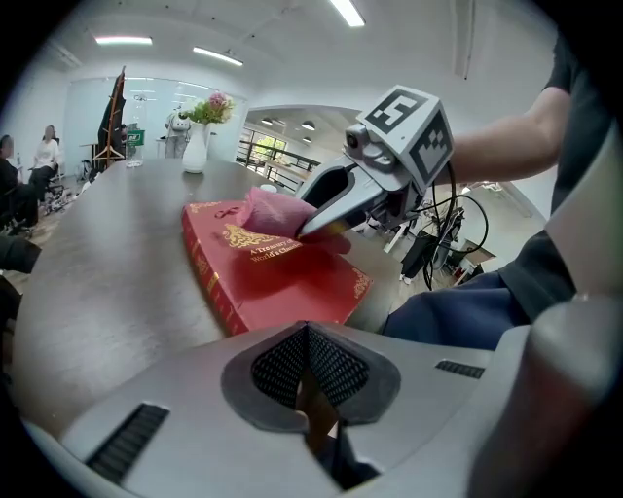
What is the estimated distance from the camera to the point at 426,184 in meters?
0.113

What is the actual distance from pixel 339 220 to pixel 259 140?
237.74 inches

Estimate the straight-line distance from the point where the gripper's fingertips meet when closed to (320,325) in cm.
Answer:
1.3

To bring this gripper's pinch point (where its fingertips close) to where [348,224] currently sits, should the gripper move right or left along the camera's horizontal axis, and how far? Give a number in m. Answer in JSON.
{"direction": "right", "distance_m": 0.036}

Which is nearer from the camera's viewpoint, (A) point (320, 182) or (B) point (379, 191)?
(B) point (379, 191)

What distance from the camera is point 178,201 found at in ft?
0.893

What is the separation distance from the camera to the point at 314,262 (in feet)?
0.642

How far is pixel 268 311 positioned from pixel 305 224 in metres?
0.093

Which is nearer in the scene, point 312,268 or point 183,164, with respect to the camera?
point 312,268

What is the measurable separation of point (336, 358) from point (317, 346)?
0.020 m

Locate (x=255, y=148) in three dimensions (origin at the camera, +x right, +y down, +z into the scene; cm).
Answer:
(-171.2, -332.9, 416.9)

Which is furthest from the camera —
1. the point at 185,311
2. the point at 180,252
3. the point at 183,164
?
the point at 183,164

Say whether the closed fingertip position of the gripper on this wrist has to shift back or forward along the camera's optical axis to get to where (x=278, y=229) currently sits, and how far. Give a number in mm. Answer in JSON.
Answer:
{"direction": "forward", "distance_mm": 28}

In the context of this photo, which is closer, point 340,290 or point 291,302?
point 291,302

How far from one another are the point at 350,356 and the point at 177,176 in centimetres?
67.5

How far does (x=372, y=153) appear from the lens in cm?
11.9

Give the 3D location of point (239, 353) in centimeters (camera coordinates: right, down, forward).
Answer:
(-3.4, 5.3, 6.1)

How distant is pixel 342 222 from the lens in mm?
146

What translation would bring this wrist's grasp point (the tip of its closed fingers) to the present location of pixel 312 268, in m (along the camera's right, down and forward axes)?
(-0.001, -0.027, 0.073)

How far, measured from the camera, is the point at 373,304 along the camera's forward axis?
0.231 metres

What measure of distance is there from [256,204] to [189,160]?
1.984 ft

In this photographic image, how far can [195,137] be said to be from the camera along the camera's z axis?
0.407m

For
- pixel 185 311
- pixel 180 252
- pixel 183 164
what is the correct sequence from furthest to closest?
pixel 183 164 > pixel 180 252 > pixel 185 311

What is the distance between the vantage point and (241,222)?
0.398 feet

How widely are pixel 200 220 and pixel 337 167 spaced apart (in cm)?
19.5

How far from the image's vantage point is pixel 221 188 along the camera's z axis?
0.425 m

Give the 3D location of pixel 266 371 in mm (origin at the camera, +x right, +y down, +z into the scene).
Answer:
(-21, 65, 62)
